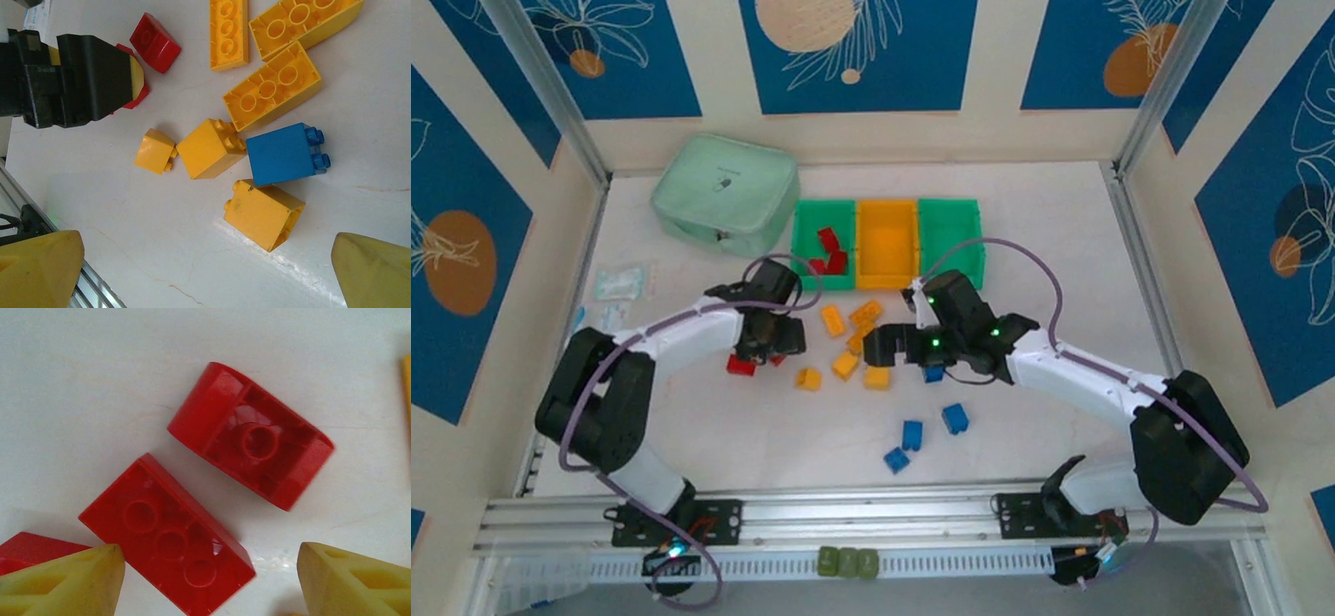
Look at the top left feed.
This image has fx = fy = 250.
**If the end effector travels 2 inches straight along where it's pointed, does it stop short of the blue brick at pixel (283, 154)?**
yes

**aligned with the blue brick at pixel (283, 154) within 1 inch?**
no

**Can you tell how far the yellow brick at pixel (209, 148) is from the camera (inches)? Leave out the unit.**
7.3

